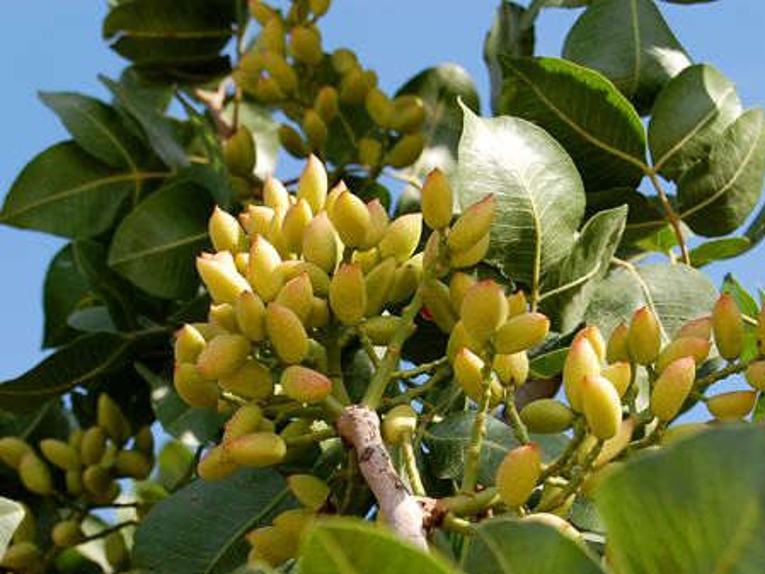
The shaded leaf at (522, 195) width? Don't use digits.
four centimetres
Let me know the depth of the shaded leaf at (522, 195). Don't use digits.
sixty-nine centimetres
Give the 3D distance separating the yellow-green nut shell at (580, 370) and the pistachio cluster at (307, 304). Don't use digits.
nine centimetres
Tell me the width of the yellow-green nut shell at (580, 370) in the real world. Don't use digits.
one centimetre
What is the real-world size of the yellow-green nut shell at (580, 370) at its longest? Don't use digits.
two centimetres
